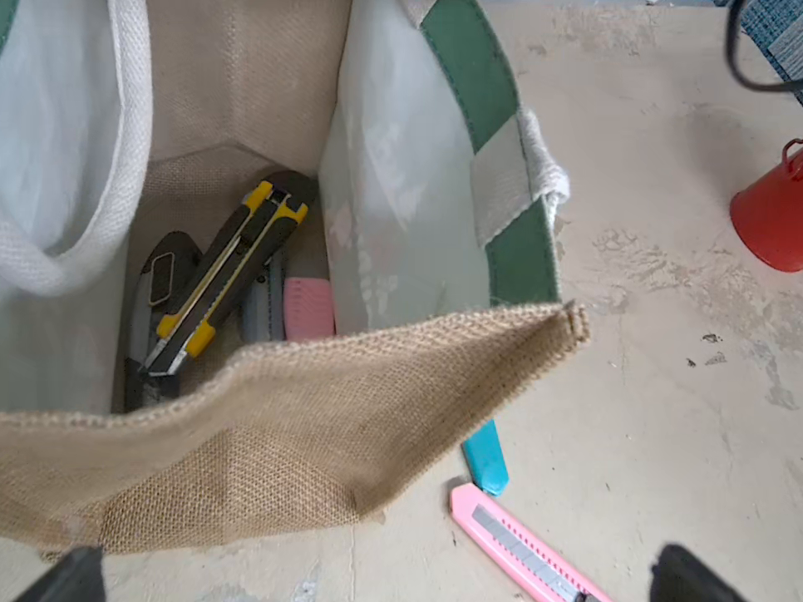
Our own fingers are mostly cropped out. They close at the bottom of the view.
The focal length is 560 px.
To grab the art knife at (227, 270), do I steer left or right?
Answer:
left
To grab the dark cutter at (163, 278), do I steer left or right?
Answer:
left
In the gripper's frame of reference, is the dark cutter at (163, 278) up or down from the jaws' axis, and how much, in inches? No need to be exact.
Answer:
down: 3 inches
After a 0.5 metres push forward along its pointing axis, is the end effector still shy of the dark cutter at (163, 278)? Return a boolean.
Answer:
false
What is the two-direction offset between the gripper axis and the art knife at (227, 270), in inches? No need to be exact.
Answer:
left: 4 inches, down: 3 inches
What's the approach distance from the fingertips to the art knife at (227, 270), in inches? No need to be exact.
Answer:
10 inches
